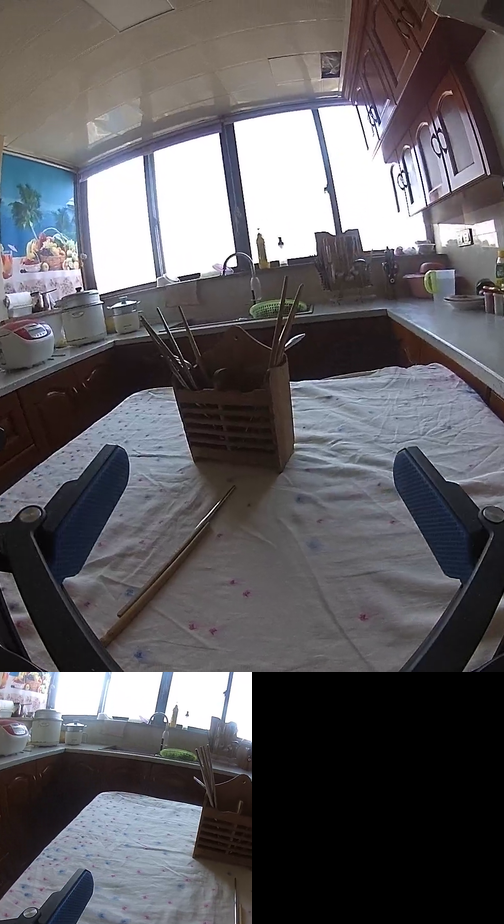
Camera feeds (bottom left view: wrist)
### Depth of the slatted wooden holder at pixel (234, 831) from the viewer (millimetres)?
338

### How far is the point at (72, 796) away from the slatted wooden holder at pixel (234, 831) (millimetres)?
1427

### What is the depth separation between the point at (61, 863) and the point at (151, 765), the farther of the two (millimetres)?
1059

### Between the point at (195, 718) and the flowery cloth at pixel (140, 850), how far is it (millimetres)?
1862

### Quick one: depth of the flowery cloth at pixel (140, 850) (millimetres)?
403

### Who is nearer to the camera, the point at (191, 695) or the point at (96, 881)?
point at (96, 881)

### From the camera's point of view, is the point at (195, 718) more than 4000 mm away? (yes/no)
No.

### If I drew a straight line from the point at (96, 881) to the point at (151, 765), how long would it be (millimetres)?
1175

